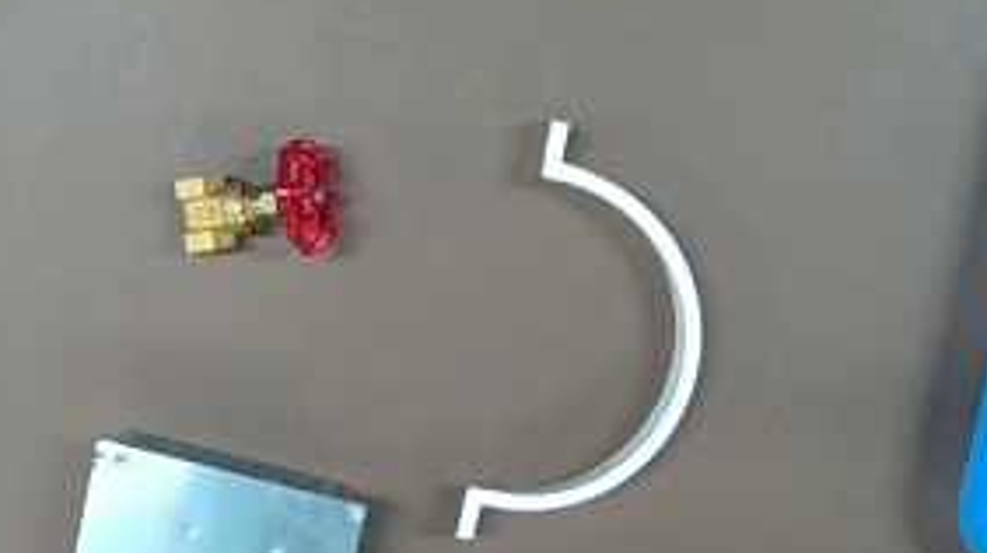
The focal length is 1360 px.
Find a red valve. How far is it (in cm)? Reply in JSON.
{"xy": [309, 190], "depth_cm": 60.1}
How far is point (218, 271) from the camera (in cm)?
65.0
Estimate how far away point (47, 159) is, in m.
0.643
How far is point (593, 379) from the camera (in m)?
0.651
